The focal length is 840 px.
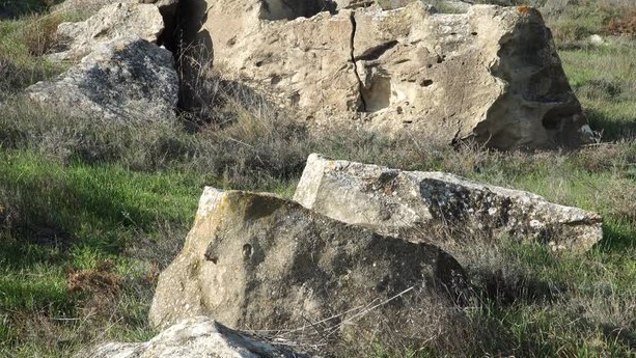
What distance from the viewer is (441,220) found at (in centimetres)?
574

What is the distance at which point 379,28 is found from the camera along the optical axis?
10577 millimetres

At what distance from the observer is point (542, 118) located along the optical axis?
10259 millimetres

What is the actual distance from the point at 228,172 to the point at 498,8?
4124mm

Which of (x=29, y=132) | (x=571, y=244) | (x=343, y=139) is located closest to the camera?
(x=571, y=244)

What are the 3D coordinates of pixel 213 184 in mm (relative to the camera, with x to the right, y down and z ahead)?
(-995, 49, 7934)

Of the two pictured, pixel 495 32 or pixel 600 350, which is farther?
pixel 495 32

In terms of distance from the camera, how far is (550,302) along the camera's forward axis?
15.3ft

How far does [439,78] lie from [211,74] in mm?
3012

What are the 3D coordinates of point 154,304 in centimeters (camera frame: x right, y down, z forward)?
(-89, 68, 456)

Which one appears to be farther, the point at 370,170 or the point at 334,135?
the point at 334,135

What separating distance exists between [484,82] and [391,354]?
6.55 metres

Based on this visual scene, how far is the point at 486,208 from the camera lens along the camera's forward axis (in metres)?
5.97

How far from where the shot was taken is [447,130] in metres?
9.86

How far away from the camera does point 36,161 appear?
24.4 feet

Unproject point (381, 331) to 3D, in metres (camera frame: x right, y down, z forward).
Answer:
(0.30, 0.73, 4.02)

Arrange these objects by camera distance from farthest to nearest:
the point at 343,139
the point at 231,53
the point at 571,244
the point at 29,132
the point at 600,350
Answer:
1. the point at 231,53
2. the point at 343,139
3. the point at 29,132
4. the point at 571,244
5. the point at 600,350

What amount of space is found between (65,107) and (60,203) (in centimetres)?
292

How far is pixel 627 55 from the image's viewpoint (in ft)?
54.9

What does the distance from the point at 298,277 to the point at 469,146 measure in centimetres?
566

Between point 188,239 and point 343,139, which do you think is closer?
point 188,239

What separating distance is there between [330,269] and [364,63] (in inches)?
260

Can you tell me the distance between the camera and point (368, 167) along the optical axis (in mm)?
5951
